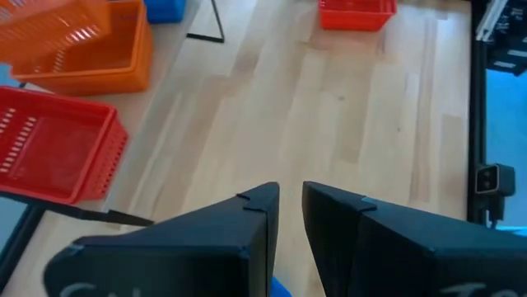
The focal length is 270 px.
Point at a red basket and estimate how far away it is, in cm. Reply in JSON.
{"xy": [347, 15], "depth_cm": 55.0}
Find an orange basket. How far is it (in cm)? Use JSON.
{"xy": [116, 73], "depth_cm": 32.1}
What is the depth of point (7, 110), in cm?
32.0
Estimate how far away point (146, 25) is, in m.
0.357
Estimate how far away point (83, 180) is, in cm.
27.1
